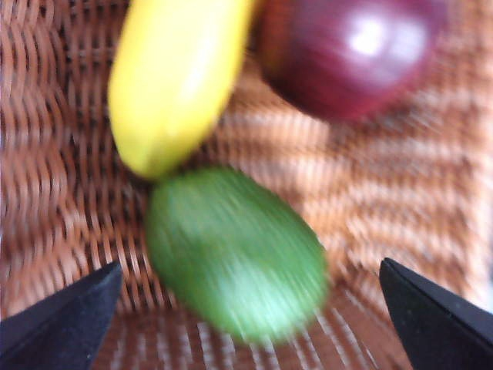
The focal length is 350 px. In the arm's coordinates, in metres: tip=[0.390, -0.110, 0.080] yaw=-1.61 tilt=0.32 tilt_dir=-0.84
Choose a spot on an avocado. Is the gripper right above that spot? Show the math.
Avocado: at (235, 253)
Where the gripper would land: (255, 269)
Offset right in the picture ≈ -0.007 m
Offset up in the picture ≈ 0.008 m
Picture right, in the arm's axes = (cos(yaw), sin(yaw)) = (cos(-1.61), sin(-1.61)) = (-0.039, -0.999)
Picture up, in the arm's axes = (-sin(yaw), cos(yaw)) = (0.999, -0.039)
Move = offset right * picture right + offset up * picture up = -0.007 * (-0.039, -0.999) + 0.008 * (0.999, -0.039) = (0.008, 0.007) m
Target = tip + move = (0.390, -0.110) + (0.008, 0.007) = (0.398, -0.103) m
Length of the move = sqrt(0.008^2 + 0.007^2) = 0.011 m
Lined up (within 0.02 m)? 0.011 < 0.02, so yes
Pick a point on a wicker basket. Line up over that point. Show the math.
Wicker basket: at (384, 177)
Where the gripper would land: (255, 269)
Offset right in the picture ≈ 0.072 m
Offset up in the picture ≈ 0.026 m
Picture right, in the arm's axes = (cos(yaw), sin(yaw)) = (cos(-1.61), sin(-1.61)) = (-0.039, -0.999)
Picture up, in the arm's axes = (-sin(yaw), cos(yaw)) = (0.999, -0.039)
Move = offset right * picture right + offset up * picture up = 0.072 * (-0.039, -0.999) + 0.026 * (0.999, -0.039) = (0.023, -0.073) m
Target = tip + move = (0.390, -0.110) + (0.023, -0.073) = (0.413, -0.183) m
Length of the move = sqrt(0.023^2 + (-0.073)^2) = 0.077 m
Already lined up (within 0.02 m)? 0.077 >= 0.02, so no
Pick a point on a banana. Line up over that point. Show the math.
Banana: at (173, 68)
Where the gripper would land: (255, 269)
Offset right in the picture ≈ -0.025 m
Offset up in the picture ≈ 0.068 m
Picture right, in the arm's axes = (cos(yaw), sin(yaw)) = (cos(-1.61), sin(-1.61)) = (-0.039, -0.999)
Picture up, in the arm's axes = (-sin(yaw), cos(yaw)) = (0.999, -0.039)
Move = offset right * picture right + offset up * picture up = -0.025 * (-0.039, -0.999) + 0.068 * (0.999, -0.039) = (0.069, 0.022) m
Target = tip + move = (0.390, -0.110) + (0.069, 0.022) = (0.459, -0.088) m
Length of the move = sqrt(0.069^2 + 0.022^2) = 0.072 m
Already lined up (within 0.02 m)? 0.072 >= 0.02, so no
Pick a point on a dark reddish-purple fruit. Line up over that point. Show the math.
Dark reddish-purple fruit: at (350, 50)
Where the gripper would land: (255, 269)
Offset right in the picture ≈ 0.029 m
Offset up in the picture ≈ 0.072 m
Picture right, in the arm's axes = (cos(yaw), sin(yaw)) = (cos(-1.61), sin(-1.61)) = (-0.039, -0.999)
Picture up, in the arm's axes = (-sin(yaw), cos(yaw)) = (0.999, -0.039)
Move = offset right * picture right + offset up * picture up = 0.029 * (-0.039, -0.999) + 0.072 * (0.999, -0.039) = (0.071, -0.032) m
Target = tip + move = (0.390, -0.110) + (0.071, -0.032) = (0.461, -0.142) m
Length of the move = sqrt(0.071^2 + (-0.032)^2) = 0.078 m
Already lined up (within 0.02 m)? 0.078 >= 0.02, so no
